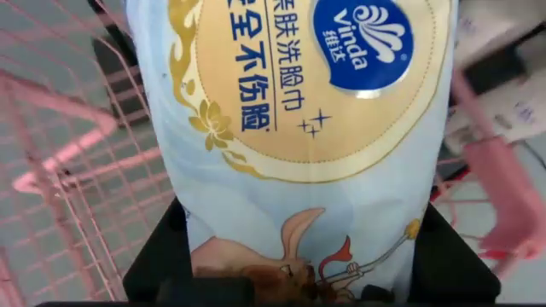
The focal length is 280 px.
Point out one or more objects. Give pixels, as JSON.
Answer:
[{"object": "pack", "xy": [298, 128]}]

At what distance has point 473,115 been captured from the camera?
206mm

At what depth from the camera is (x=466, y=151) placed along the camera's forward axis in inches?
8.71

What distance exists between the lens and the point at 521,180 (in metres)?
0.20

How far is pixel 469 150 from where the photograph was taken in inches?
8.59

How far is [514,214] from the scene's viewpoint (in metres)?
0.20

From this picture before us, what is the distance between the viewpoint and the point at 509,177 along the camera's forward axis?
201 millimetres

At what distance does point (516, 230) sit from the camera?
0.20m
